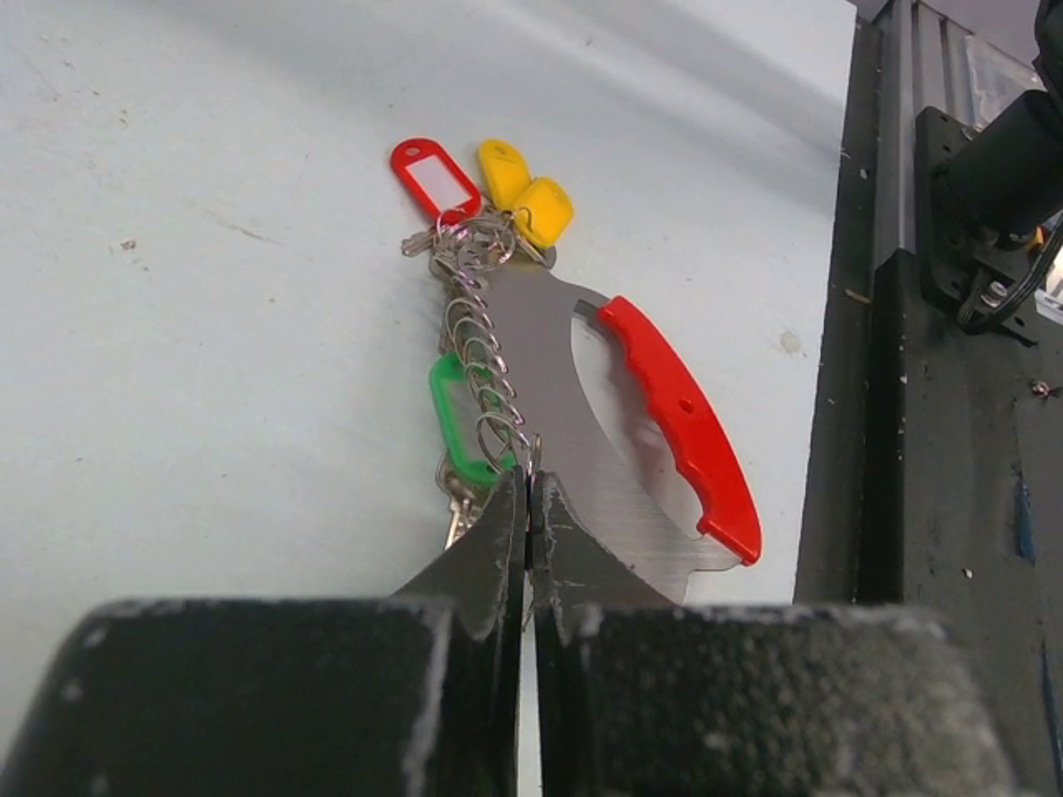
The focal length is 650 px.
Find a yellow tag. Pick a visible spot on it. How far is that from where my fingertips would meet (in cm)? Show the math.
Where the fingertips would meet: pixel (529, 481), depth ≈ 14.9 cm
Yellow tag: pixel (543, 211), depth ≈ 26.4 cm
Ahead = object depth − fingertip depth = 26.4 − 14.9 = 11.5 cm
Right of the fingertips ≈ 0.5 cm
Down from the fingertips ≈ -9.6 cm
Distance = √(ahead² + right² + down²) = √(11.5² + 0.5² + (-9.6)²) = 15.0 cm
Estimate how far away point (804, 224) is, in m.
0.341
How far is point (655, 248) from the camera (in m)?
0.290
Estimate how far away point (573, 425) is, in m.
0.218
